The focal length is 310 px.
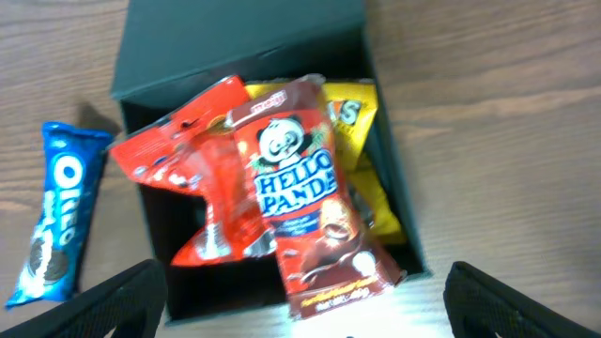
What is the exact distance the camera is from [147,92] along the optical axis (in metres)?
0.235

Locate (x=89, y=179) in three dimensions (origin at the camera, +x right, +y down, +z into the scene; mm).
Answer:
(-215, 11, 304)

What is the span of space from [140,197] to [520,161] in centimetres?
32.1

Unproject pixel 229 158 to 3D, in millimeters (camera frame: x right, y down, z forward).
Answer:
(-55, -8, 227)

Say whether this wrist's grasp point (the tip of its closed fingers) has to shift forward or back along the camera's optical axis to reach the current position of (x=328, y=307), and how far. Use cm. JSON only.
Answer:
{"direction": "forward", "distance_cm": 7.9}

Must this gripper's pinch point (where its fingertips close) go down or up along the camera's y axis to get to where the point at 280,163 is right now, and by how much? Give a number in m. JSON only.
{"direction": "up", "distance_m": 0.037}

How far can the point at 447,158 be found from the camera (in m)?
0.275

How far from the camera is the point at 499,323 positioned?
70 mm

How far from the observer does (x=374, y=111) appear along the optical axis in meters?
0.229

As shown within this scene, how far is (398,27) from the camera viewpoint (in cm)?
28.2

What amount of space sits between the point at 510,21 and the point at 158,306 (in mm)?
337

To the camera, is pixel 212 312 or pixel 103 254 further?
pixel 103 254

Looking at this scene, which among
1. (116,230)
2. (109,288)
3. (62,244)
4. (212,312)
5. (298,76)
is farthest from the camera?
(116,230)

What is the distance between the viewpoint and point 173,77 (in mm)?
227

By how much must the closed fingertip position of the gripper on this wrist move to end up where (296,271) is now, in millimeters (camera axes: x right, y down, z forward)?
(-3, 27, 85)

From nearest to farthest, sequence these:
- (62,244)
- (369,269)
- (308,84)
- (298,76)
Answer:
(369,269) < (308,84) < (298,76) < (62,244)

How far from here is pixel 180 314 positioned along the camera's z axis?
23.7 centimetres

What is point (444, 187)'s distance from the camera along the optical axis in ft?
0.905

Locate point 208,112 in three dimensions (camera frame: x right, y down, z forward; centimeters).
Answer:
(-7.7, -4.7, 24.9)

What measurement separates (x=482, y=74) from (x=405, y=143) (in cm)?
9.1

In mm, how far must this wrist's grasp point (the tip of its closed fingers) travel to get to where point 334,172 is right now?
92

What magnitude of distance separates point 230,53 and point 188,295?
0.200 m

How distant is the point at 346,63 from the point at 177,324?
0.249 m

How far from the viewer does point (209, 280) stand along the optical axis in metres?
0.294

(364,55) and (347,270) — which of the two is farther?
(364,55)

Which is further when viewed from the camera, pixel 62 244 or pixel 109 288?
pixel 62 244

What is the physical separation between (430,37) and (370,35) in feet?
0.178
